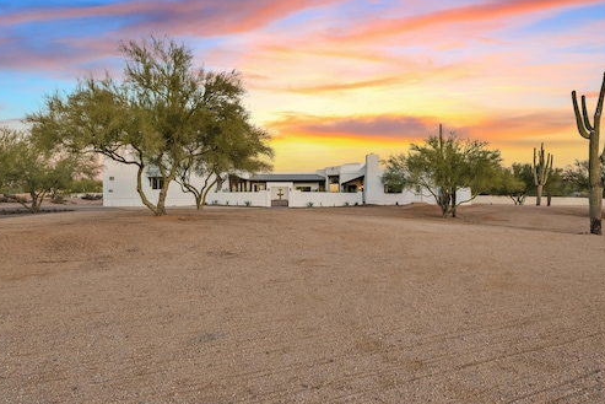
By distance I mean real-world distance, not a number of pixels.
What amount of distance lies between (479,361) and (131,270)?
7.89 m

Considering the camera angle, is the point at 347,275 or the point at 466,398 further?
the point at 347,275

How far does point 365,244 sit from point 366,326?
8.17 metres

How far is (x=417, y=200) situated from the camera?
51628 millimetres

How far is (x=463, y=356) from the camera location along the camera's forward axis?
17.3 feet

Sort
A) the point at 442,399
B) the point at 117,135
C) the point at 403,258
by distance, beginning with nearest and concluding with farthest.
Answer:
1. the point at 442,399
2. the point at 403,258
3. the point at 117,135

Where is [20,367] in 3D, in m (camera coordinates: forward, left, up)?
(4.88, 2.98, -1.75)

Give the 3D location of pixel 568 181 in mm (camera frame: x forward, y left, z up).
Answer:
(58842, -33241, 2593)

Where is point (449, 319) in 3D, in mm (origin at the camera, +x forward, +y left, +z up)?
(6679, -2096, -1679)

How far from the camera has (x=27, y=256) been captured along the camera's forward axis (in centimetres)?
1206

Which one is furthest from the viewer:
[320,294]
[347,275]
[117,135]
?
[117,135]

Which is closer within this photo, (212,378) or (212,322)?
(212,378)

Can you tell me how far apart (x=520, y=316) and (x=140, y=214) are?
21215mm

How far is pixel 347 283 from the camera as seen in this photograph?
9.15 m

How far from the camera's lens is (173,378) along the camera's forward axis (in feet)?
15.1

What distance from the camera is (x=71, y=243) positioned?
532 inches

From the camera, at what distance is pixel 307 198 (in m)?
47.3

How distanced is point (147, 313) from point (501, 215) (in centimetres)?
3228

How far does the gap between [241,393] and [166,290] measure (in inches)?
185

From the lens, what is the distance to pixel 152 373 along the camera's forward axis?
4747mm

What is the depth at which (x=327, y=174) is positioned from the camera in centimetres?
5956

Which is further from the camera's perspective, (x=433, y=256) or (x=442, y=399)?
(x=433, y=256)

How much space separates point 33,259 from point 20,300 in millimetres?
4497
